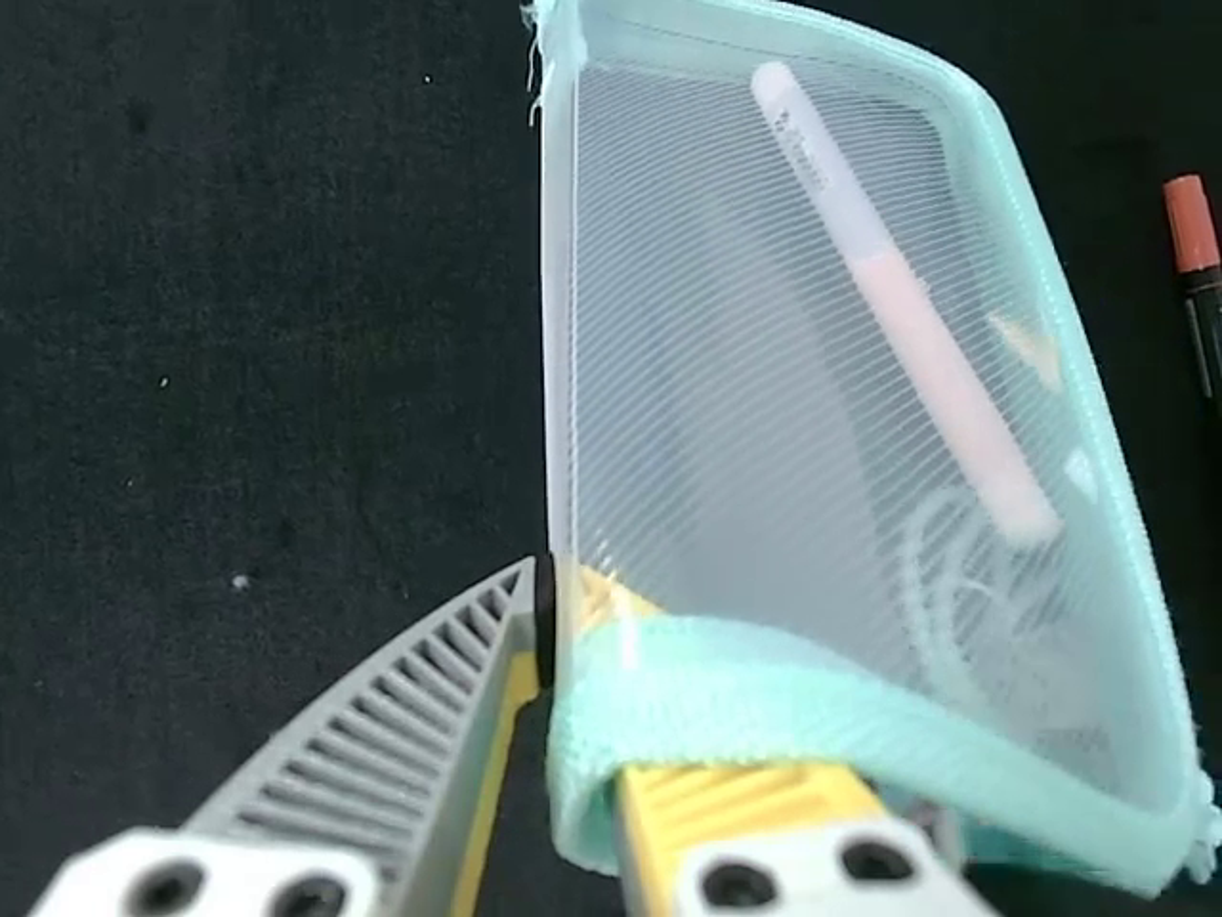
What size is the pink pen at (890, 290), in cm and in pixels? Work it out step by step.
True size ≈ 12.2 cm
Edges: (758, 69), (1041, 543)
Apparent size = sqrt((1041 - 758)^2 + (543 - 69)^2) = 552 px
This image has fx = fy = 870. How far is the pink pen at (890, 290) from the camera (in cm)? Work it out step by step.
Depth = focal length * true size / apparent size = 870 * 12.2 / 552 = 19.2 cm
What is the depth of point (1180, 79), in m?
0.243
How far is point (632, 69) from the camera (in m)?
0.202
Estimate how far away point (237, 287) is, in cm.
24.0
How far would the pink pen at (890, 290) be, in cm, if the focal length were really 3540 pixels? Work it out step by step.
Depth = focal length * true size / apparent size = 3540 * 12.2 / 552 = 78.2 cm
